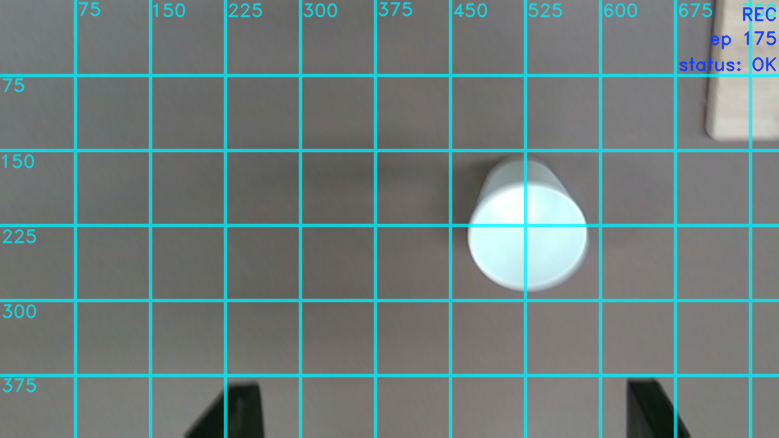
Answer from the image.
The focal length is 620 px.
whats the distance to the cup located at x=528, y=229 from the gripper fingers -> 30.6cm
